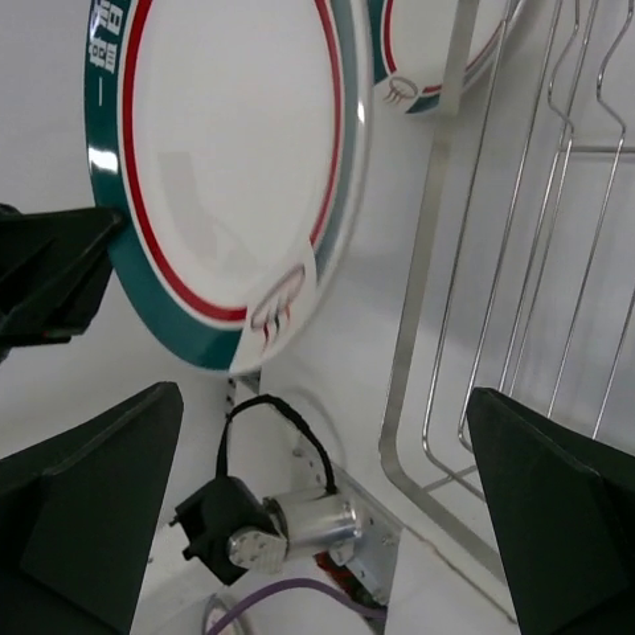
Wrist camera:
hey, quick one: if someone slid the plate @ (229, 106) over to the rack @ (590, 296), would it be getting closer to the camera or farther from it?
A: closer
B: farther
=> B: farther
Left or right in the image: which way should the plate @ (229, 106) be moved to line up with the gripper?
A: right
B: left
=> A: right
In this image, should the gripper shift left or right to widen the gap between itself and the rack @ (590, 296)?
A: right
B: left
=> B: left
Does the rack @ (590, 296) need to move down or up in the image so that it reaches the plate @ (229, 106)?
A: up
B: down
=> A: up
